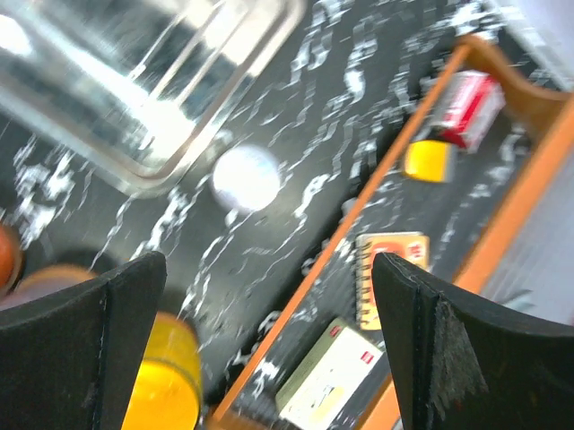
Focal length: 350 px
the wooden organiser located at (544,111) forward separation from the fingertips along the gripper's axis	24.0 cm.
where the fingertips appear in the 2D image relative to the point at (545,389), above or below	Above.
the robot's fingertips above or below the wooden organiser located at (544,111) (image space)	Below.
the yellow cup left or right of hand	Left.
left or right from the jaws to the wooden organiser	Right.
